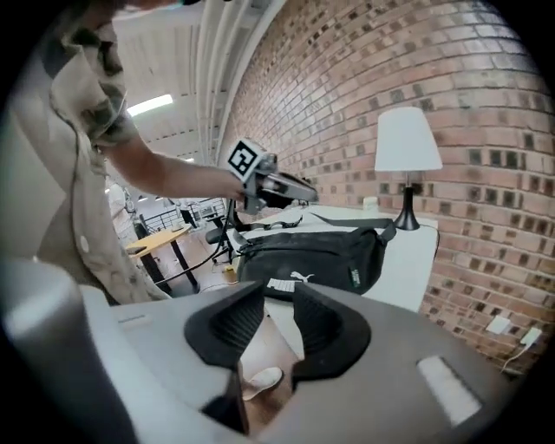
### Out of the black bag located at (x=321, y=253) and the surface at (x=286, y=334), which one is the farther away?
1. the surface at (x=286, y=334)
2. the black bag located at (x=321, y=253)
2. the black bag located at (x=321, y=253)

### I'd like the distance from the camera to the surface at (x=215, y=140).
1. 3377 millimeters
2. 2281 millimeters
1. 3377 millimeters

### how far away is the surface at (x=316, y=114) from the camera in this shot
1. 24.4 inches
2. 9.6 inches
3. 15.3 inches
1. 24.4 inches

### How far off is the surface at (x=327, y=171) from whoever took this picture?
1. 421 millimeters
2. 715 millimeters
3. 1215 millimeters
2. 715 millimeters

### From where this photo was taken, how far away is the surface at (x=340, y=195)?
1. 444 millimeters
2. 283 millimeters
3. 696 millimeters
3. 696 millimeters

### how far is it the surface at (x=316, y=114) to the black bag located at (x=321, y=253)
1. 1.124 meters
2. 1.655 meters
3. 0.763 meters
3. 0.763 meters

